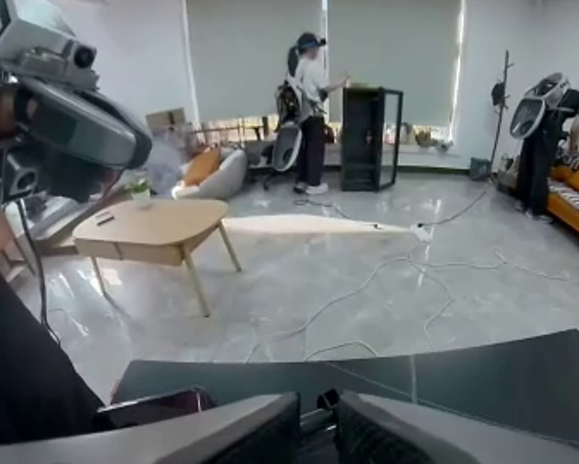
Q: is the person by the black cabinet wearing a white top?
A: yes, a white top
Q: Please verify whether the lens is less than 0.3 ft from the spot at pixel (462,371). Reply YES or NO.
A: NO.
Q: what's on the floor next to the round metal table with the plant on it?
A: The table with the plant is actually light wood with angled legs, not metal, and there are white cables on the floor near it.
Q: Say which is more distant from the camera: the surface at (278,299) or the surface at (293,330). Use a full sentence.
A: Depth comparison of the surface at (278,299) and the surface at (293,330): the farther is the surface at (278,299).
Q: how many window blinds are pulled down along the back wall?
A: There are two blinds pulled down.
Q: What's the camera depth reading for the surface at (538,111)? Roughly is fine. Use a full sentence.
A: The scene depth at the surface at (538,111) is 5 ft.
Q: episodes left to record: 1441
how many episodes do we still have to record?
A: 1441 episodes
